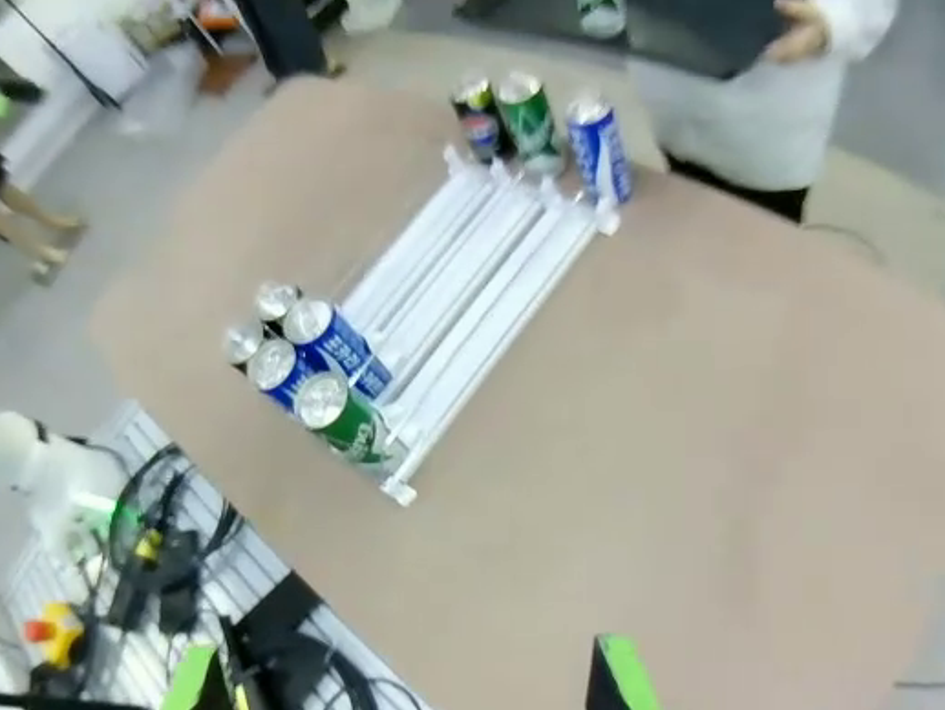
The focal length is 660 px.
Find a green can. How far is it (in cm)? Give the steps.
Pixel: (326, 408)
Edge pixels: (329, 443), (369, 402)
Size in the image = sqrt((369 - 329)**2 + (443 - 402)**2) = 57 px
True size ~ 4.9 cm
Distance = focal length * true size / size in the image = 660 * 4.9 / 57 = 56.7 cm
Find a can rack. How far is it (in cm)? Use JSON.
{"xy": [465, 277], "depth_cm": 72.3}
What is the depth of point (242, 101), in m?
2.81
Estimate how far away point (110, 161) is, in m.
3.21
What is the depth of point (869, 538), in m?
0.47
